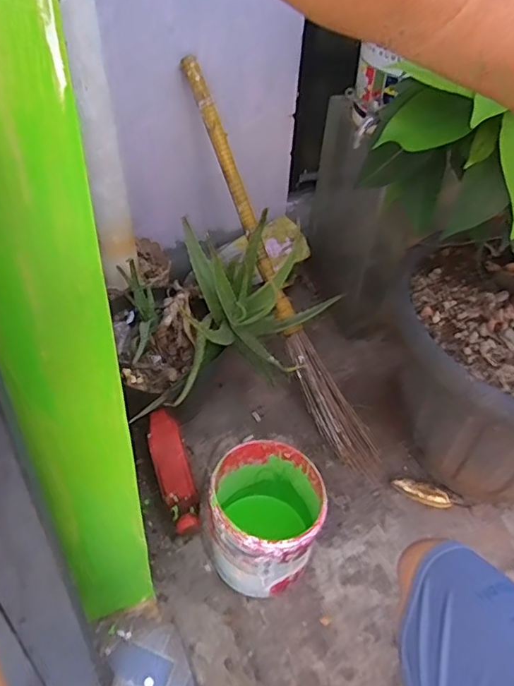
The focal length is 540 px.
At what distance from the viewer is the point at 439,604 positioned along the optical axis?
63.8 centimetres

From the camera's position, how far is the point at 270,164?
1279mm

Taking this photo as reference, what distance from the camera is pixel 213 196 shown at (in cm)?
132.1

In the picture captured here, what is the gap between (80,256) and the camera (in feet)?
1.347

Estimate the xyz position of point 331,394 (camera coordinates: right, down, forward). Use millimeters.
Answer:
(152, 103, 1130)

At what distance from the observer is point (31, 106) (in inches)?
12.89

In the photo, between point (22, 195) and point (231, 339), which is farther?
point (231, 339)

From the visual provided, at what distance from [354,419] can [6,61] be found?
95.0 centimetres

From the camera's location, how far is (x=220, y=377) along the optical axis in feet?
4.109

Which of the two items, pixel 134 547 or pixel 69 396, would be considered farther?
pixel 134 547

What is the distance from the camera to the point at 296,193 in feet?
4.660

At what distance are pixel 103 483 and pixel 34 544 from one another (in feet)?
0.414

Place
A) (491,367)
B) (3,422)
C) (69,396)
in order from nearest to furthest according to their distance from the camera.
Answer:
(3,422) < (69,396) < (491,367)

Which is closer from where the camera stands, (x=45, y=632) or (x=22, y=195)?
(x=22, y=195)

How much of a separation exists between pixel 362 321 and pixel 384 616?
0.620 meters

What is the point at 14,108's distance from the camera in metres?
0.326

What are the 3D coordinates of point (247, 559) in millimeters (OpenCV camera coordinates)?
(-15, 318, 843)

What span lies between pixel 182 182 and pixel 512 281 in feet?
2.478

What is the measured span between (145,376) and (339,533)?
17.90 inches

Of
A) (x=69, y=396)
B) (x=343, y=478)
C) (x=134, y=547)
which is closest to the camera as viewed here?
(x=69, y=396)

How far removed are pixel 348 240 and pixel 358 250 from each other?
51mm

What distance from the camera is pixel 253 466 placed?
0.998 metres

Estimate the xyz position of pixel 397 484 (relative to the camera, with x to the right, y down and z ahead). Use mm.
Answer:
(269, 267, 1075)
